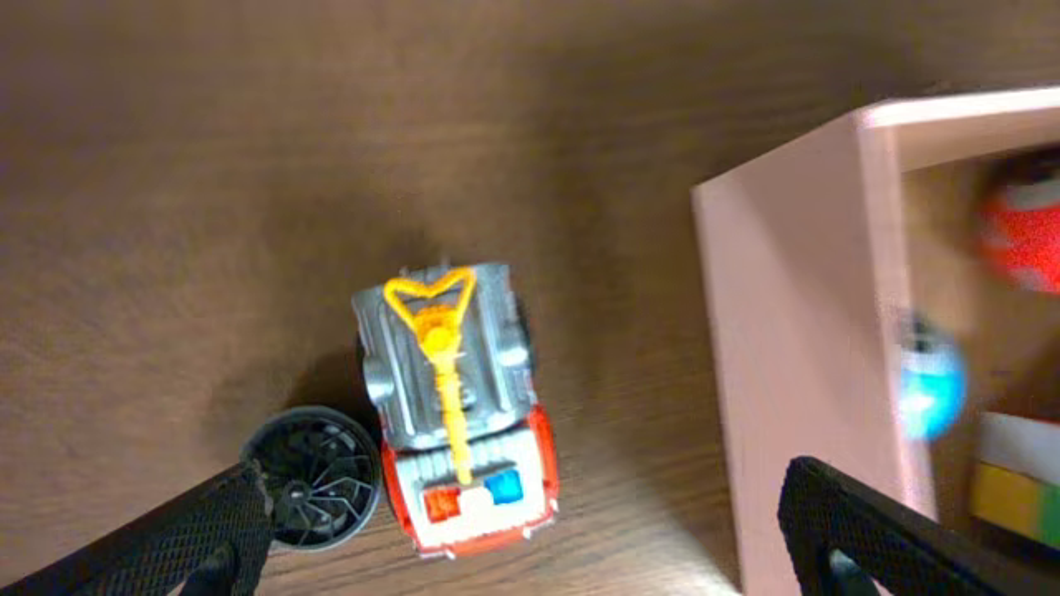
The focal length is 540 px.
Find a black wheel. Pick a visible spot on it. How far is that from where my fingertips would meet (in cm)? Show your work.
Where the fingertips would meet: pixel (526, 490), depth: about 9.5 cm
Black wheel: pixel (315, 452), depth: about 19.8 cm
Forward = object depth - fingertip depth = 19.8 - 9.5 = 10.3 cm
Right of the fingertips: about -7.9 cm
Down from the fingertips: about 2.3 cm
Distance = sqrt(forward^2 + right^2 + down^2) = sqrt(10.3^2 + (-7.9)^2 + 2.3^2) = 13.2 cm
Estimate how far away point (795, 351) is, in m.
0.179
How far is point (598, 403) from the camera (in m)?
0.234
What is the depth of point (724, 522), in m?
0.240
